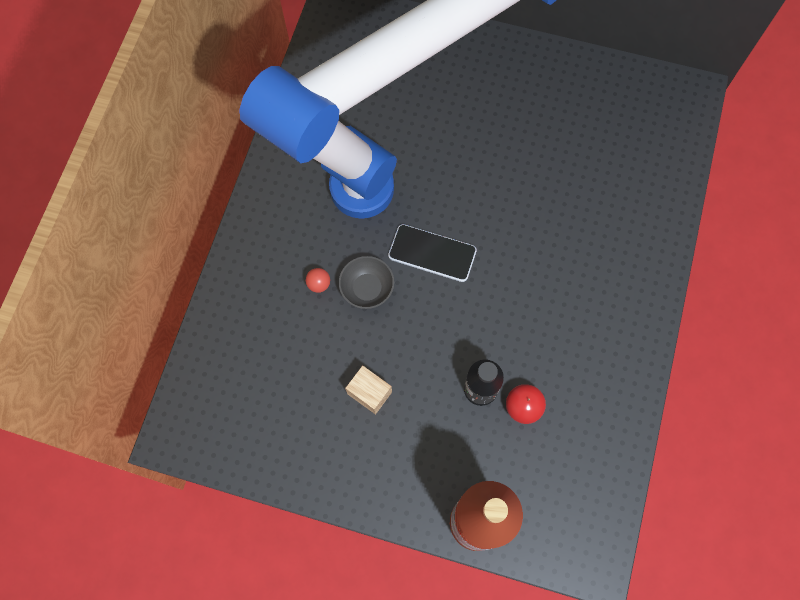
estimated 3D distance, the phone near column 432, row 253 to the ball near column 317, row 280:
0.2 meters
estimated 3D distance, the bottle near column 483, row 382 to the bowl near column 366, row 282:
0.3 meters
estimated 3D distance, the surface at column 557, row 545 to the surface at column 339, row 182:
0.7 meters
estimated 3D distance, the surface at column 483, row 288 to the surface at column 452, row 250:
0.1 meters
estimated 3D distance, the surface at column 362, row 303 to the surface at column 376, row 104:
0.4 meters
camera range to the phone near column 432, row 253:
1.5 meters
